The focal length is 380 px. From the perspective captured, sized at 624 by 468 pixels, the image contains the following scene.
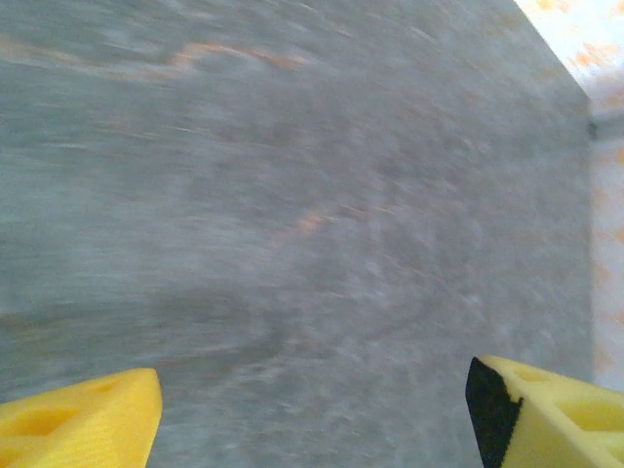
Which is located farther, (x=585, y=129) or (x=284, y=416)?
(x=585, y=129)

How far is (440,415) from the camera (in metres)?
0.314

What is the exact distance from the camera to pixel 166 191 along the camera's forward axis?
185 millimetres

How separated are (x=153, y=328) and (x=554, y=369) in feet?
1.614

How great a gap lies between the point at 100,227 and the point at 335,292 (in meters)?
0.143

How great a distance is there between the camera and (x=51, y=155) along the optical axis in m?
0.156

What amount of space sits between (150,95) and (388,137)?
0.177m

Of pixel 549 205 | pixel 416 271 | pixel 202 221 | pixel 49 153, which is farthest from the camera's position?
pixel 549 205

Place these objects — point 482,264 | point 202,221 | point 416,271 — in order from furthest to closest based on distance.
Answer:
point 482,264 > point 416,271 > point 202,221

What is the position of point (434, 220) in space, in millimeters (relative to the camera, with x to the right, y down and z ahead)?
(108, -12, 325)

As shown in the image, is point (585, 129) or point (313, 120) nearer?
point (313, 120)

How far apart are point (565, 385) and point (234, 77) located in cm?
20.2

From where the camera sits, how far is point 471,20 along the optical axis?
39.1 cm

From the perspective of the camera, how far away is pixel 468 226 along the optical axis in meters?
0.360

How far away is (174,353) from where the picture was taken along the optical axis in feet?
0.597

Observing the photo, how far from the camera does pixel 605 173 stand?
0.686 m

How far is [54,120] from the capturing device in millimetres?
157

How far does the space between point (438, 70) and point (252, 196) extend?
0.235m

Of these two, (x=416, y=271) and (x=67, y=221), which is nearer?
(x=67, y=221)

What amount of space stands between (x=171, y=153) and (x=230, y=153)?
33 mm

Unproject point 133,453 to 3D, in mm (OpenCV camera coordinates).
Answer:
(-36, 45, 79)

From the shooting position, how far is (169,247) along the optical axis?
7.23 inches

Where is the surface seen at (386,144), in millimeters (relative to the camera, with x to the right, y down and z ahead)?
(60, -68, 291)
